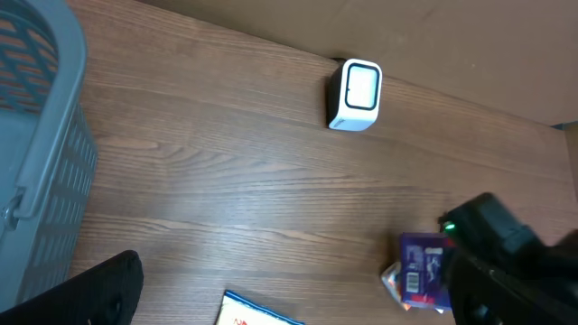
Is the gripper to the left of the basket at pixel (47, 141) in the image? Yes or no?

No

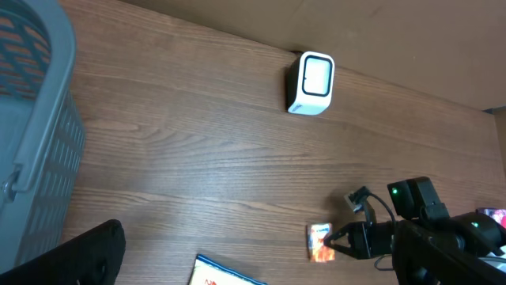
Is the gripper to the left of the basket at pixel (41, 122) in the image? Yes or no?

No

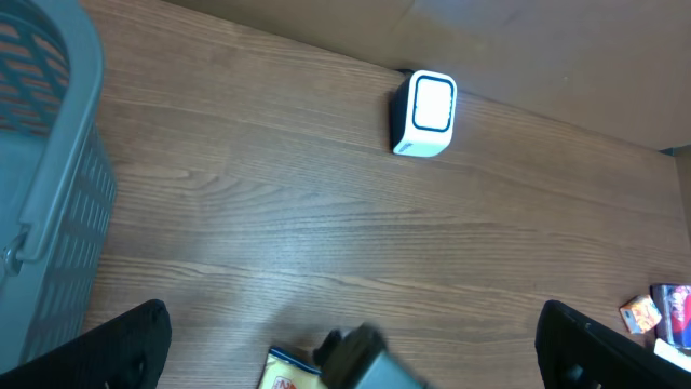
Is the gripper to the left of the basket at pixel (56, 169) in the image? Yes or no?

No

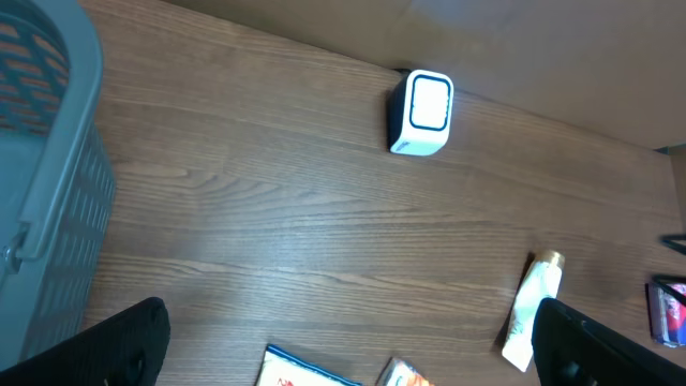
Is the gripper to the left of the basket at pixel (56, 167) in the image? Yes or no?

No

